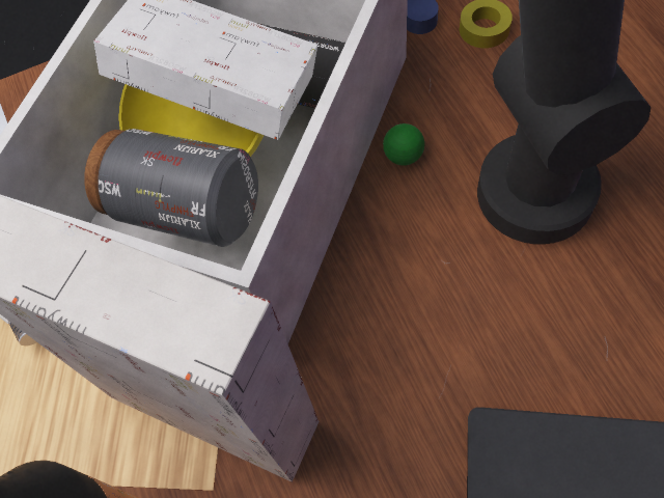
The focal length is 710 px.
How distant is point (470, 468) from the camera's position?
0.601 m

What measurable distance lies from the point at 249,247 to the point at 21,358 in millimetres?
248

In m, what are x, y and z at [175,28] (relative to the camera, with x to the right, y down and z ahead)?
(-0.136, -0.193, 0.619)

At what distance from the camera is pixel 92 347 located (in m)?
0.417

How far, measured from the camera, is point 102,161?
1.987 feet

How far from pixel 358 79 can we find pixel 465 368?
27.9 centimetres

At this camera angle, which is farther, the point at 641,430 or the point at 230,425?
the point at 641,430

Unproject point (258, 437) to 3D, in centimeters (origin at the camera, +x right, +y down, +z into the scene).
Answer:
(-4.7, 12.2, 46.1)

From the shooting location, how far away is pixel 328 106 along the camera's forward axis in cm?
58.3

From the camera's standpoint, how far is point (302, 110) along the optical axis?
792 millimetres

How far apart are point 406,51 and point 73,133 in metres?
0.374

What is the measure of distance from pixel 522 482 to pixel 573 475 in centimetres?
4.2

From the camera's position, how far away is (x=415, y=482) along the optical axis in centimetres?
61.0

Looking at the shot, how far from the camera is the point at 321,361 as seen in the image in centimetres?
66.5

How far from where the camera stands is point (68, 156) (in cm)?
67.9

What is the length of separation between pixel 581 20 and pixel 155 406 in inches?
16.18

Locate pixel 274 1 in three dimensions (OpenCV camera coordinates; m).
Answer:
(-0.064, -0.277, 0.796)

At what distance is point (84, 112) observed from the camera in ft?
2.243

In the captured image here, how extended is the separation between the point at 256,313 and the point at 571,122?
0.968 feet
